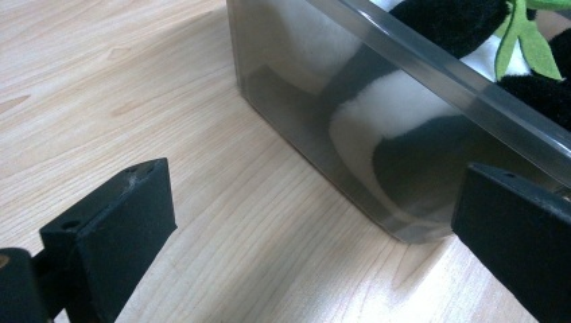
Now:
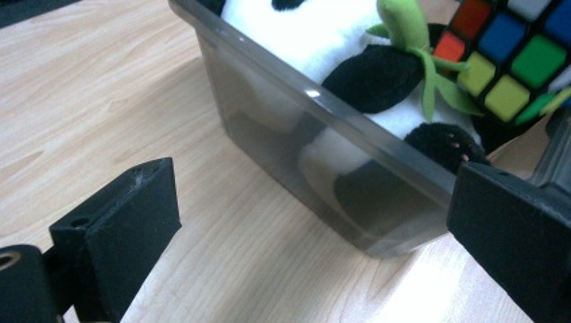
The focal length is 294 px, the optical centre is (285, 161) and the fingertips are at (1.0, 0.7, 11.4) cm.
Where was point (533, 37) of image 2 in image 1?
out of view
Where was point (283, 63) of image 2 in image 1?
out of view
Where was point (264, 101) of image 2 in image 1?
[300, 46]
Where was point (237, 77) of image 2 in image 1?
[269, 15]
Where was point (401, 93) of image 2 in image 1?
[474, 41]
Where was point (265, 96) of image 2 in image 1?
[303, 38]
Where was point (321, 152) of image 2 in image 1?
[364, 110]
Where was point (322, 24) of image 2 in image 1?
out of view
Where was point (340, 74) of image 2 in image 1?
[406, 8]
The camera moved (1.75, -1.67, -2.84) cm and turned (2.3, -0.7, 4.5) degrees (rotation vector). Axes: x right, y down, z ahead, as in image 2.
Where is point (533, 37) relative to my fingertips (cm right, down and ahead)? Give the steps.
Match in image 1: out of view, so can't triangulate
Estimated depth: about 12.7 cm
Right of the camera = (x - centre x) * depth / focal length = (533 - 285) * 12.7 / 294 = 10.7 cm
Down from the camera = (y - centre y) * depth / focal length = (37 - 161) * 12.7 / 294 = -5.4 cm
From the fingertips = (right, down, depth) - fingertips = (10.7, -5.4, 12.7) - (1.0, 0.7, 11.4) = (9.7, -6.1, 1.3) cm
Between the fingers? no
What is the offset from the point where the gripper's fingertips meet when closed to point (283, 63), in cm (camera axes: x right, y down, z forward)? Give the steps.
Match in image 1: out of view, so can't triangulate
Estimated depth: about 13.9 cm
Right of the camera = (x - centre x) * depth / focal length = (283 - 285) * 13.9 / 294 = -0.1 cm
Down from the camera = (y - centre y) * depth / focal length = (63 - 161) * 13.9 / 294 = -4.6 cm
From the fingertips = (right, down, depth) - fingertips = (-0.1, -4.6, 13.9) - (1.0, 0.7, 11.4) = (-1.1, -5.3, 2.5) cm
Between the fingers? no
